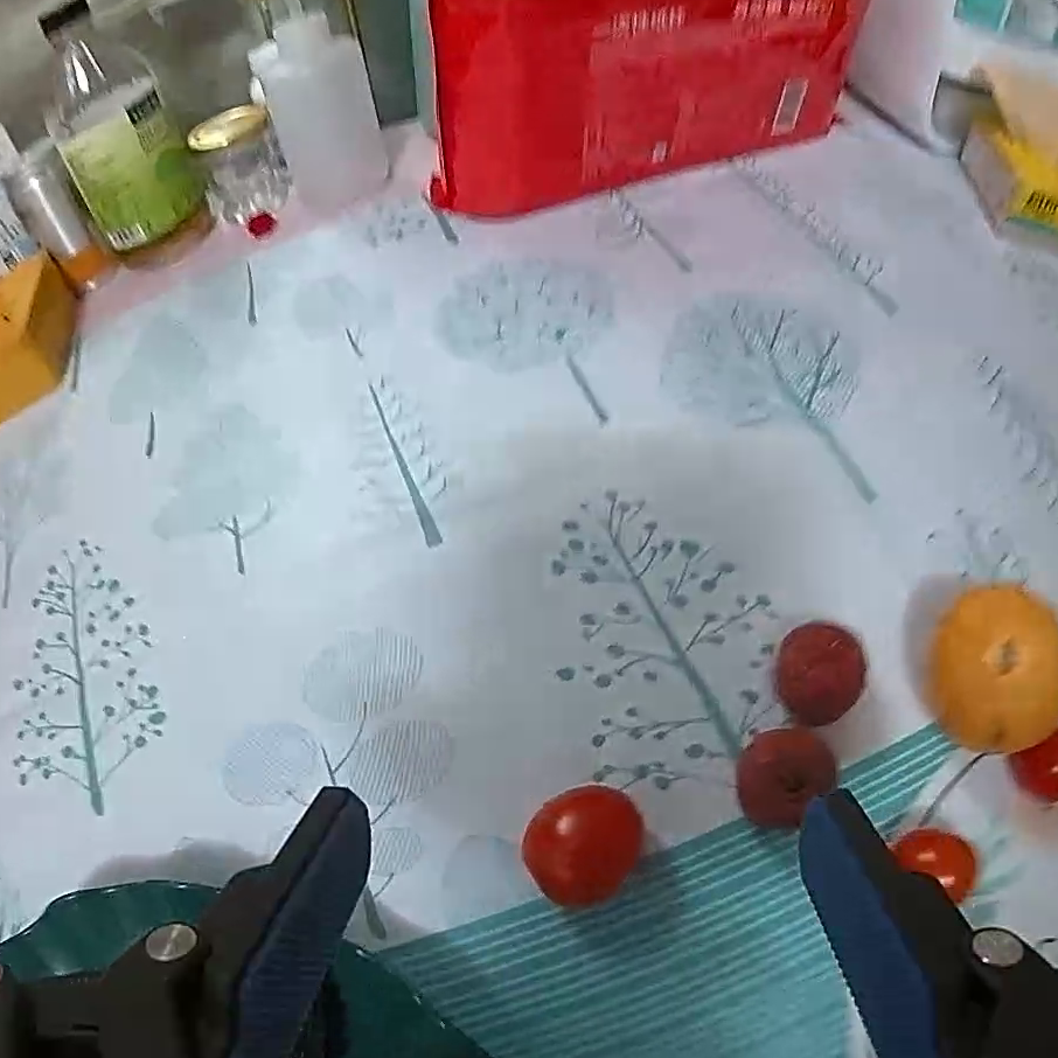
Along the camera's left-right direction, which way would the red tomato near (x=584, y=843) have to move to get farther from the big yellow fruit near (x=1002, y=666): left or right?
left
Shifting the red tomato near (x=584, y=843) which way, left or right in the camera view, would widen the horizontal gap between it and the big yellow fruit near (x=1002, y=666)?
left
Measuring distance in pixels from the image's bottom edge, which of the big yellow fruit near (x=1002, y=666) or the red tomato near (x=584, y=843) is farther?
the big yellow fruit
